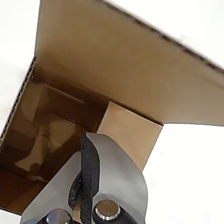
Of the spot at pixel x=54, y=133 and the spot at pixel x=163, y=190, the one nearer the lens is the spot at pixel x=54, y=133.
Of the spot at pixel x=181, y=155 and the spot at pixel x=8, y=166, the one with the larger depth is the spot at pixel x=181, y=155.
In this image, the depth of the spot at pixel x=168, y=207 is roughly 24.5 cm.
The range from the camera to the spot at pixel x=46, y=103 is 20.0 cm.
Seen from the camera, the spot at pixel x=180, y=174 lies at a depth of 24.6 cm.
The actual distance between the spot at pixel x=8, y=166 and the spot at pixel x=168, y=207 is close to 16.0 cm.
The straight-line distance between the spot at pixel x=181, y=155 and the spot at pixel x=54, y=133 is 12.7 cm.
